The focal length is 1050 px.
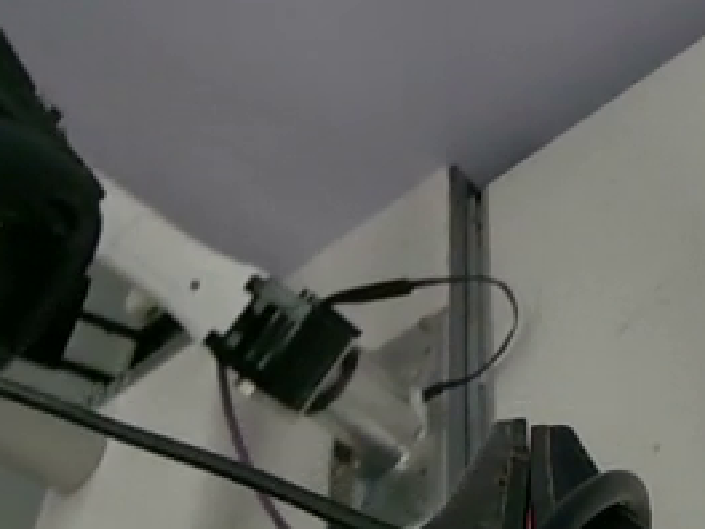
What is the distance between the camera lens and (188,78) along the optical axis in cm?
97.2

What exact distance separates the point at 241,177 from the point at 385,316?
0.723 ft

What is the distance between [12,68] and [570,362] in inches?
17.27

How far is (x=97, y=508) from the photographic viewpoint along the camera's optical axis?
1.153 m

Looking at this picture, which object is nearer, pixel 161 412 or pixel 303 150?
pixel 303 150

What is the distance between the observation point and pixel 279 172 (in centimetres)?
103.3

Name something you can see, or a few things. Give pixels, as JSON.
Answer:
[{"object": "cable", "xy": [78, 402]}]

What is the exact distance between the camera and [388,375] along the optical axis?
2.595 feet

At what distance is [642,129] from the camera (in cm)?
82.0

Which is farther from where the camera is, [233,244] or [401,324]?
[233,244]

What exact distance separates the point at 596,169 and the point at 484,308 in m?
0.145

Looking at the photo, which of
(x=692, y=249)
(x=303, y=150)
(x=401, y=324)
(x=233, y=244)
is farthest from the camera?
(x=233, y=244)

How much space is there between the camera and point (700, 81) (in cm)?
80.0

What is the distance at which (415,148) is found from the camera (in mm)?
996

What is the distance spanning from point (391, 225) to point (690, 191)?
13.95 inches

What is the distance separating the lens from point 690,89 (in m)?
0.802

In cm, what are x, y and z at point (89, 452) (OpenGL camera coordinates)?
(-27.9, -20.4, -120.5)

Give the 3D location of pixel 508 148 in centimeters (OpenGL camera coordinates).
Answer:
(14.8, 11.0, -98.4)
